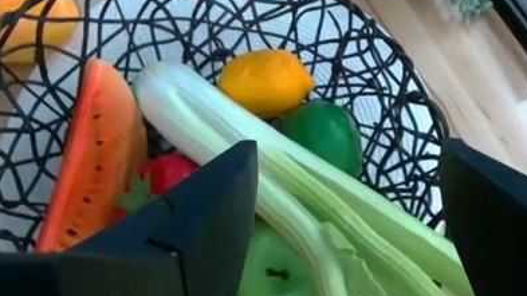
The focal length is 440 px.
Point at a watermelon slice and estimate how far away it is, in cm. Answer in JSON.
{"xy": [91, 166], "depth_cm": 27.4}
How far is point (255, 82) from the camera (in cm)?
33.5
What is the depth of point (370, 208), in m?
0.250
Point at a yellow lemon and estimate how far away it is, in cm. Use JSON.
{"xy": [266, 81], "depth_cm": 33.6}
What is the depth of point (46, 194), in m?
0.326
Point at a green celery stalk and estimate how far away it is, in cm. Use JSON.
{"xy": [333, 206], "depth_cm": 24.7}
